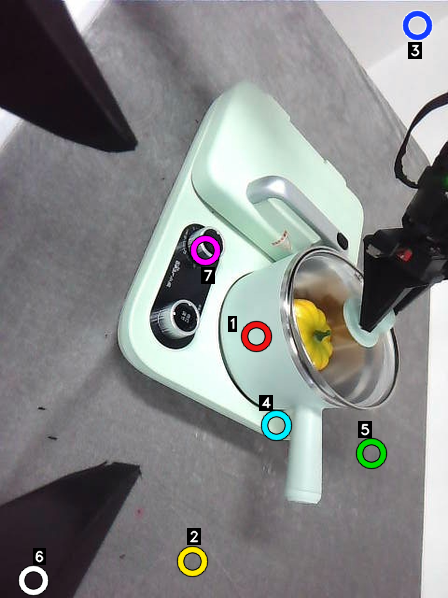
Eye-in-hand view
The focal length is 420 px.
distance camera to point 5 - 647 mm
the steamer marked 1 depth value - 380 mm
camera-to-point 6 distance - 76 mm
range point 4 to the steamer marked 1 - 122 mm
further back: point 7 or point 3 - point 3
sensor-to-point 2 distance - 415 mm
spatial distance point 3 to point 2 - 1630 mm
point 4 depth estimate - 447 mm
